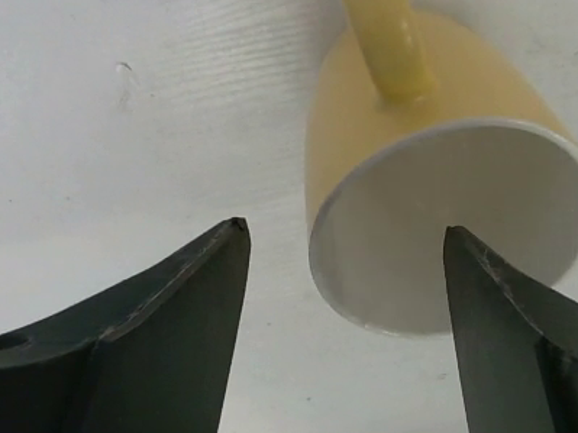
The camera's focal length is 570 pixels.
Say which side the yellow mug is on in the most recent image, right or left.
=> right
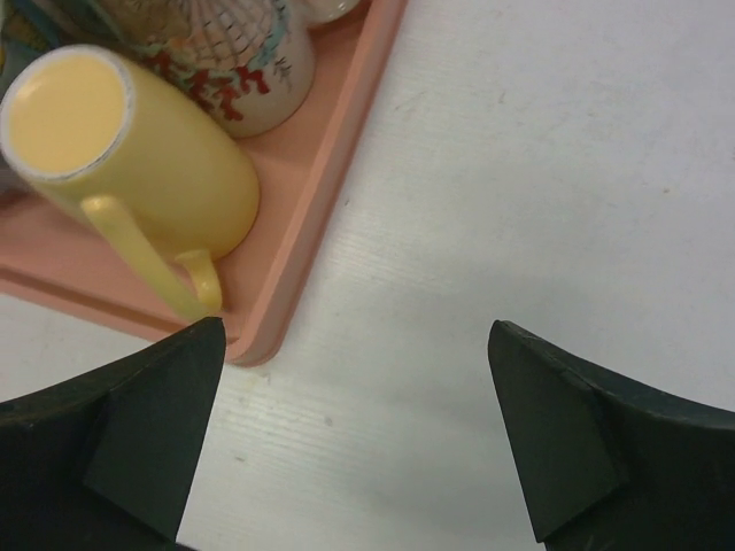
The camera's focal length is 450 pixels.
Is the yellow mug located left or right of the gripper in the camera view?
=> left
